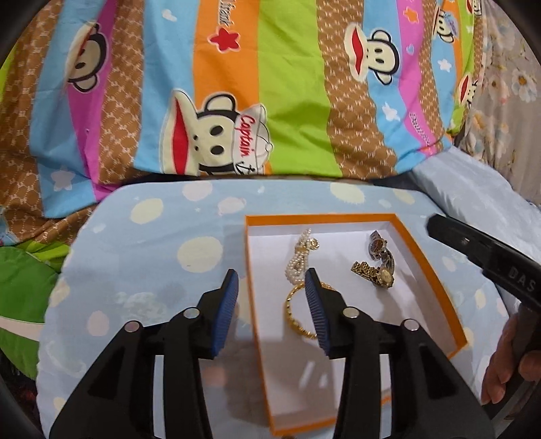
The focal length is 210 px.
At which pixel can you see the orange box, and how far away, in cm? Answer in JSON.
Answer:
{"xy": [424, 267], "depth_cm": 19.7}

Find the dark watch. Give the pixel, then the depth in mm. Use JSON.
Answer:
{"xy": [379, 245], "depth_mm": 233}

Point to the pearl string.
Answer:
[299,257]

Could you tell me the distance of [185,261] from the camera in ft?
0.673

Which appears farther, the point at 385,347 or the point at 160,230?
the point at 160,230

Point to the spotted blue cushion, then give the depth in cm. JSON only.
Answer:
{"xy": [152, 257], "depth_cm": 20.2}

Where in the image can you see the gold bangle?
[296, 314]

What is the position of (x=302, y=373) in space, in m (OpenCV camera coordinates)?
(0.026, 0.126, 0.135)

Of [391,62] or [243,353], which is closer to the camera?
[243,353]

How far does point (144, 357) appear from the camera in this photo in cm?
5.4

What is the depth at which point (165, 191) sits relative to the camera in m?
0.289

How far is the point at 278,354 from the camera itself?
0.481 ft

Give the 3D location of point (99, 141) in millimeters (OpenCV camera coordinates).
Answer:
(-369, -168, 312)

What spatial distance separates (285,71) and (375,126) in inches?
9.72

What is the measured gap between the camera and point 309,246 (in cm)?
22.5

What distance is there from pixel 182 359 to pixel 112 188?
441mm

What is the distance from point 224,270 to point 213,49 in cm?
39.6

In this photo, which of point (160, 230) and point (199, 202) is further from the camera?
point (199, 202)

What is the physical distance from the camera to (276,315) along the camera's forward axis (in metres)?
0.173

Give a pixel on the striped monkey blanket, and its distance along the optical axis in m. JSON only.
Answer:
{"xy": [237, 84], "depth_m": 0.335}

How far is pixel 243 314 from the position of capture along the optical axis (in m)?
0.172

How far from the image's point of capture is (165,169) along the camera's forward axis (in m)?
0.345

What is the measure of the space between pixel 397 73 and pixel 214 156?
0.569 meters
